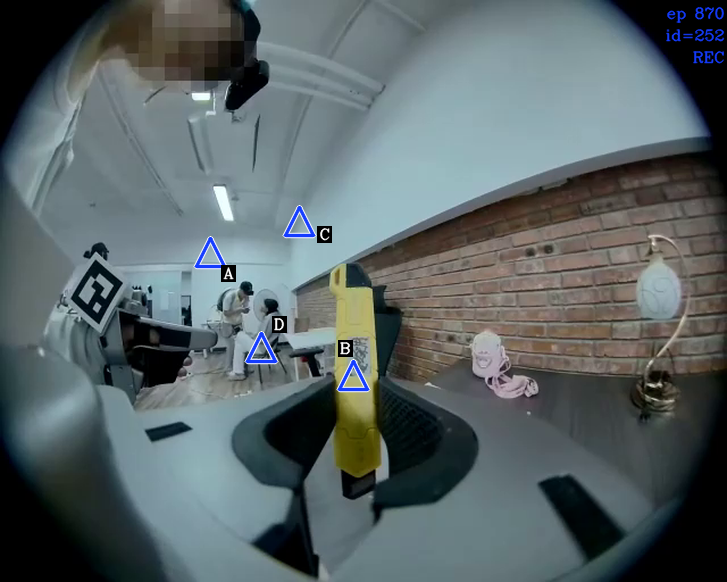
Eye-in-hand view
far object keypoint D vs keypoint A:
keypoint A
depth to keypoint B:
0.10 m
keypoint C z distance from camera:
3.22 m
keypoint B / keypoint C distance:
3.68 m
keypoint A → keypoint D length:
2.94 m
